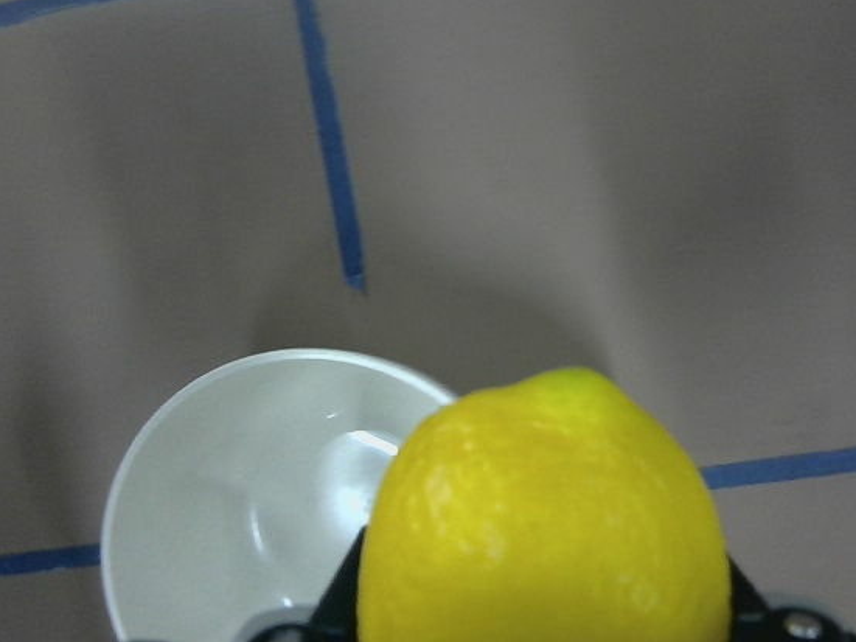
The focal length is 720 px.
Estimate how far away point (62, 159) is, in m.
0.300
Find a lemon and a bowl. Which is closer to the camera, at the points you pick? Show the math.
Lemon: at (544, 533), depth ≈ 13.3 cm
Bowl: at (241, 496), depth ≈ 28.5 cm
Comparison: 13.3 < 28.5
Closer to the camera: lemon
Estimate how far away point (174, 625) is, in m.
0.260
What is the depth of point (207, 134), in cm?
29.3
